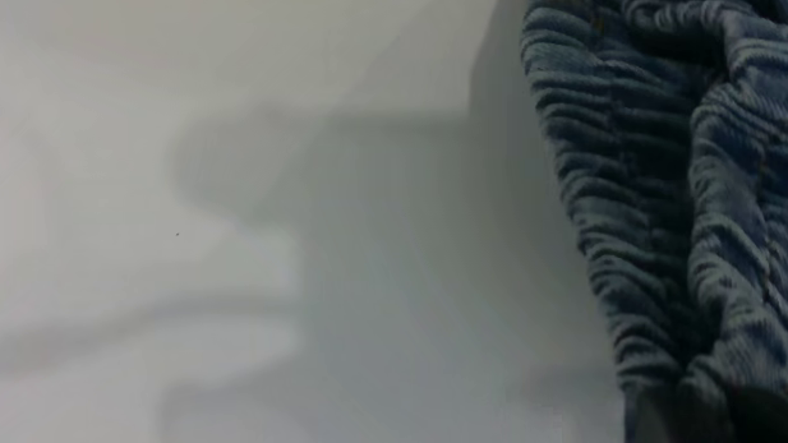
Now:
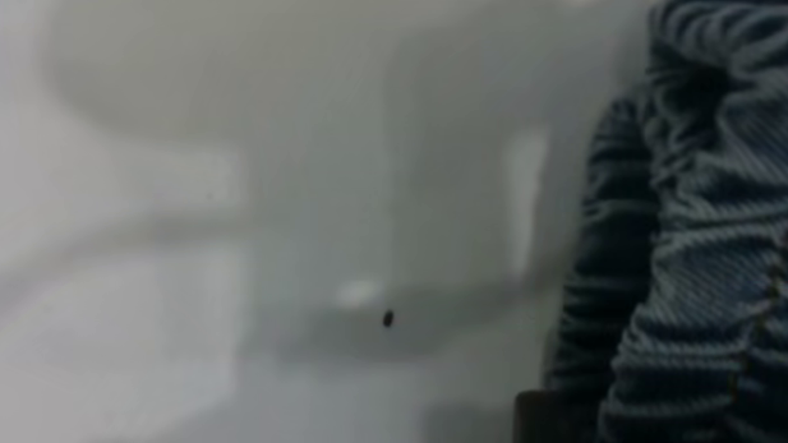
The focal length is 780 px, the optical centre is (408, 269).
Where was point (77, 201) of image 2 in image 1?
out of view
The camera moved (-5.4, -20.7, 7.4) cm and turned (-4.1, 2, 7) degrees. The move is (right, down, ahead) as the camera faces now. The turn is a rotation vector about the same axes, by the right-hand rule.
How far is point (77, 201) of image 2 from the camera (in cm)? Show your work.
Match in image 1: out of view, so can't triangulate
Depth ≈ 12.9 cm
